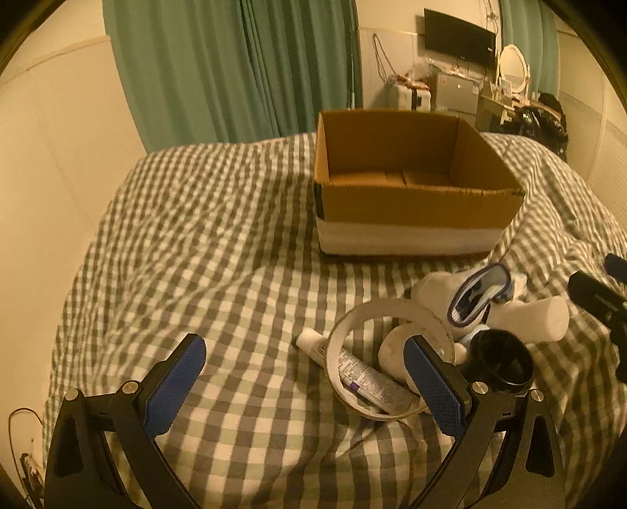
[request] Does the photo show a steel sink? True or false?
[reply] false
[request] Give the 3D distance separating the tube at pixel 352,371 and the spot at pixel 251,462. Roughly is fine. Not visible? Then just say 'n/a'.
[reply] The segment joining the tube at pixel 352,371 and the spot at pixel 251,462 has a length of 101mm.
